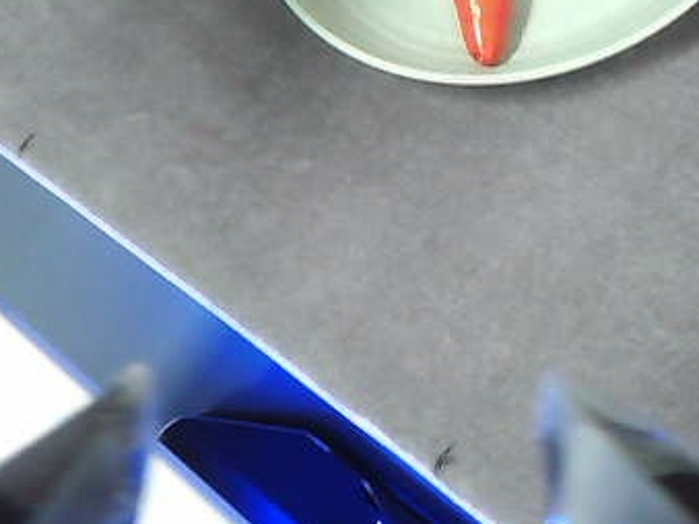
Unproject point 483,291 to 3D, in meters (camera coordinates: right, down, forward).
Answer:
(0.046, 0.010, 0.322)

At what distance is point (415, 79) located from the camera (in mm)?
353

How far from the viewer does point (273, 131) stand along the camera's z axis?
362 mm

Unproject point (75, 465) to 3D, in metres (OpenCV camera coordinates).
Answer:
(-0.029, 0.022, 0.101)

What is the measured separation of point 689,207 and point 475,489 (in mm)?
118

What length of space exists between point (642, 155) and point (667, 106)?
2.0 cm

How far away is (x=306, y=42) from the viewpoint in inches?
14.60

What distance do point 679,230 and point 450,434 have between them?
0.102 m

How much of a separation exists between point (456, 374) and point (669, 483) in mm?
217

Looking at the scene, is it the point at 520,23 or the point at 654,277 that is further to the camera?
the point at 520,23

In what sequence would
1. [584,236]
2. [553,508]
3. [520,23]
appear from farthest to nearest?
[520,23] > [584,236] > [553,508]

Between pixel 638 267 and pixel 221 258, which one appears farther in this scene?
pixel 221 258

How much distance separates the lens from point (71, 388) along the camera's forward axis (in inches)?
13.79

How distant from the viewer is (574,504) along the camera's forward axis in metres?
0.119

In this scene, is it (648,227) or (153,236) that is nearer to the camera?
(648,227)

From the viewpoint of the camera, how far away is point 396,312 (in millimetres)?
328

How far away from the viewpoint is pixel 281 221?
1.148 ft

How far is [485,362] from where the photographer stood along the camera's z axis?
315mm

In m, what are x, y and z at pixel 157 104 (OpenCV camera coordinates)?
(-0.079, -0.065, 0.379)

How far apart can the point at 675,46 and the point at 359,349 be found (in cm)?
15.6

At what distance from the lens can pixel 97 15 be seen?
39.9cm

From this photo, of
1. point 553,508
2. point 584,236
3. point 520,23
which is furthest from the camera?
point 520,23

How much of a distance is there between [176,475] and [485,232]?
138mm
